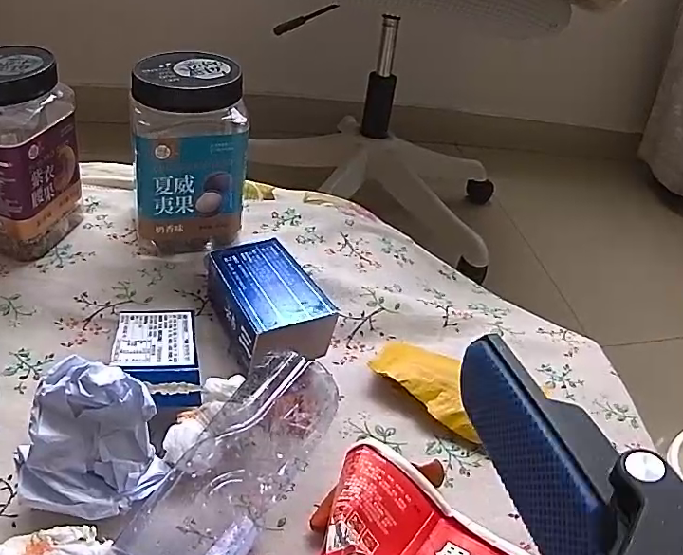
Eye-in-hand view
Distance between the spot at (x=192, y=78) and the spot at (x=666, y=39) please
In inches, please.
60.5
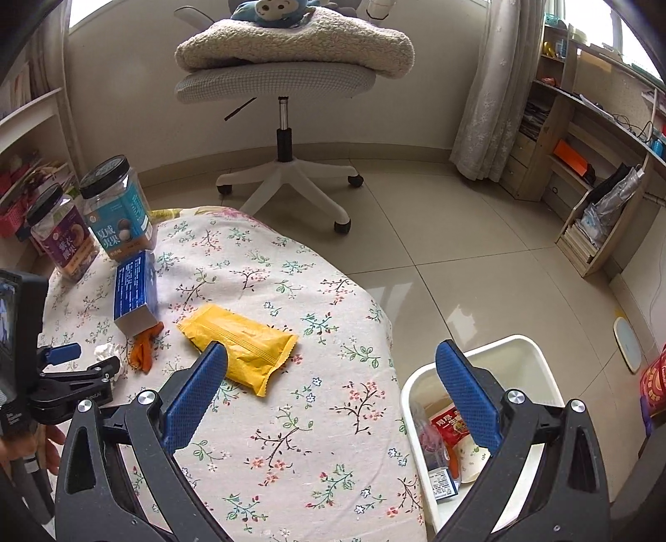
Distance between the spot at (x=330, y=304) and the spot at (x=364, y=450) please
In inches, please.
6.7
